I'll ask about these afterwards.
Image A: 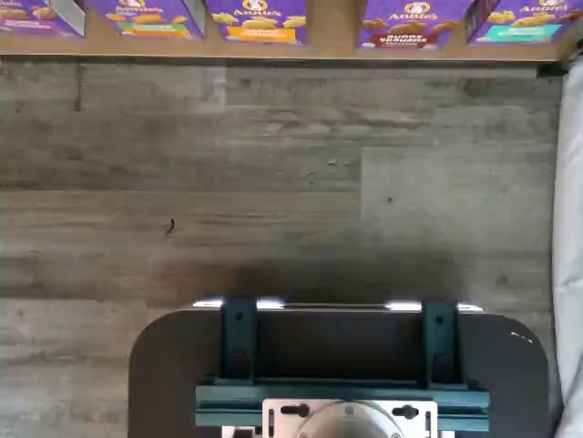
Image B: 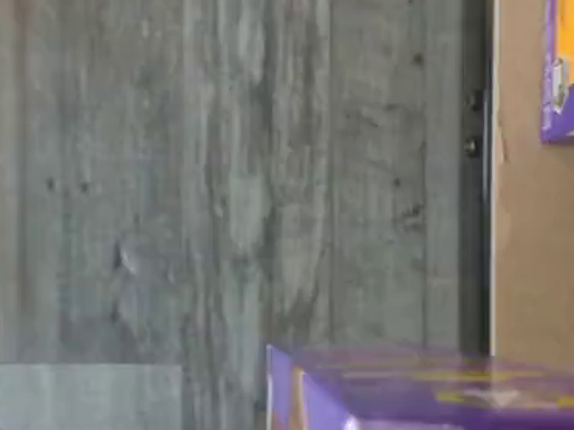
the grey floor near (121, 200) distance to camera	46.6 cm.
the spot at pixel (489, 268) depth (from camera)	41.2 cm.
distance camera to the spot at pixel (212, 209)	46.9 cm.
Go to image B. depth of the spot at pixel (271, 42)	47.6 cm.
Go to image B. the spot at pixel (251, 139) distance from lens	47.2 cm.
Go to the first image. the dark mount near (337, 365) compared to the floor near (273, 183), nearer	The dark mount.
